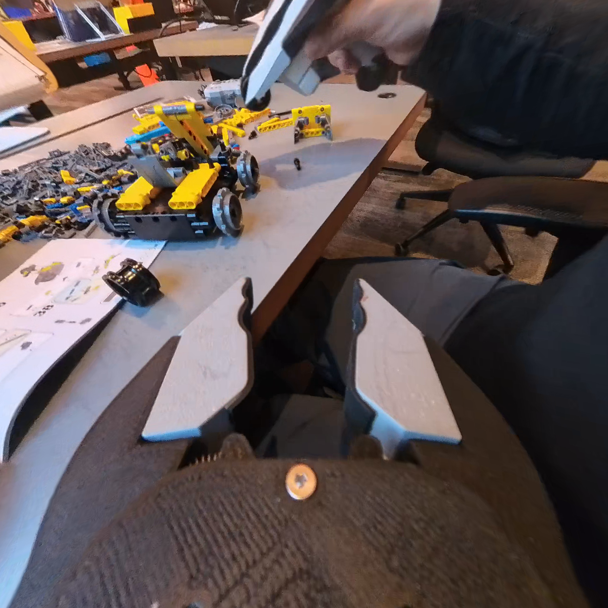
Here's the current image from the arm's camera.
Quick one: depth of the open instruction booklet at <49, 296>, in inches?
8.0

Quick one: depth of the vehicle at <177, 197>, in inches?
8.4

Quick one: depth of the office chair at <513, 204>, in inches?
11.6

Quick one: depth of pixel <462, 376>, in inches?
3.0

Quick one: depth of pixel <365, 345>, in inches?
3.5

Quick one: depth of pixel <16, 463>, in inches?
5.1

